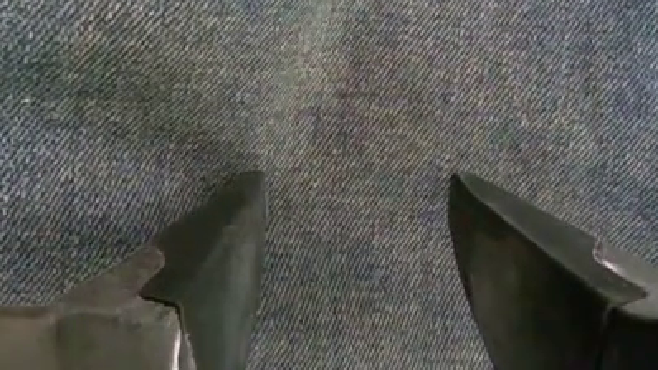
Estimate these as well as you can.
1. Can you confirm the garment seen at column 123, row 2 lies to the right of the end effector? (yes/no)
No
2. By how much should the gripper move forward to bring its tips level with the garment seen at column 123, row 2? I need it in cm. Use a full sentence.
The approach-axis offset between the TCP and the garment seen at column 123, row 2 is 1.5 centimetres.
